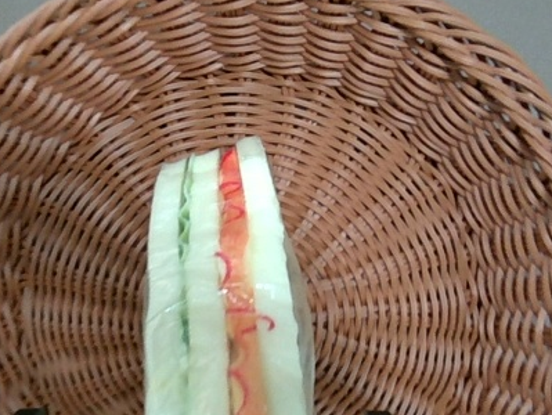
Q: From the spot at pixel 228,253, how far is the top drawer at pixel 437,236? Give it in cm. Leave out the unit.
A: Not visible.
Q: At which pixel can you see a sandwich, and how far away, in cm?
A: 227,358, 15.8 centimeters
